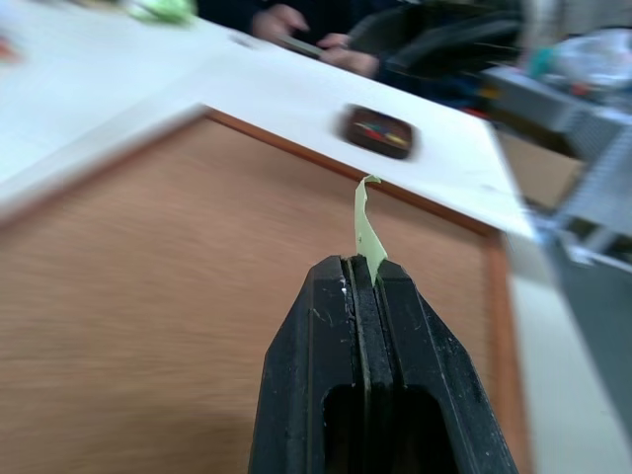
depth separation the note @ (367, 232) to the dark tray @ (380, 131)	13.6 inches.
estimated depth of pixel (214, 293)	8.1 inches.
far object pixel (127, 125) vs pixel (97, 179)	Pixel (127, 125).
